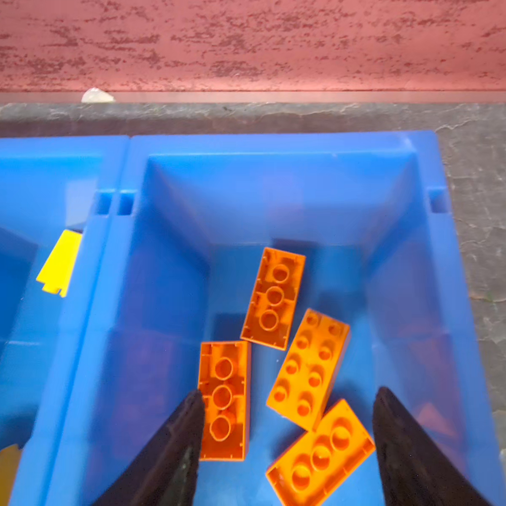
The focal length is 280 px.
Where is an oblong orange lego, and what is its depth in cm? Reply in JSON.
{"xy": [274, 297], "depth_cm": 20.4}
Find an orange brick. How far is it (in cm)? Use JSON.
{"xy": [310, 469], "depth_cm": 17.6}
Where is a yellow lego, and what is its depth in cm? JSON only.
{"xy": [58, 267], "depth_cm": 20.6}
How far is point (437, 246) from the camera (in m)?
0.118
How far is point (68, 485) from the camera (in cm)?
9.7
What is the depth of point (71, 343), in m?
0.112
